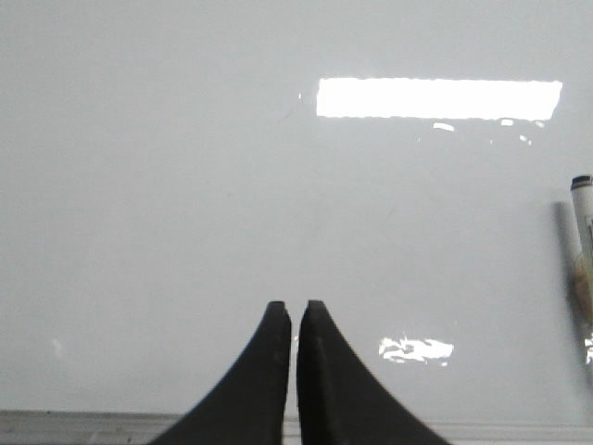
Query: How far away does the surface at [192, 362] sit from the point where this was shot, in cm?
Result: about 27.9 centimetres
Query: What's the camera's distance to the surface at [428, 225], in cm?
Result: about 31.5 centimetres
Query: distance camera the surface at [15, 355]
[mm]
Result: about 274 millimetres
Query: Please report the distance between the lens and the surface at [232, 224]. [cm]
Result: about 30.7 centimetres
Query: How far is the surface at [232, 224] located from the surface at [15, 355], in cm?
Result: about 14.9 centimetres
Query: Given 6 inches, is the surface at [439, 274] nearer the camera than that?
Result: nope
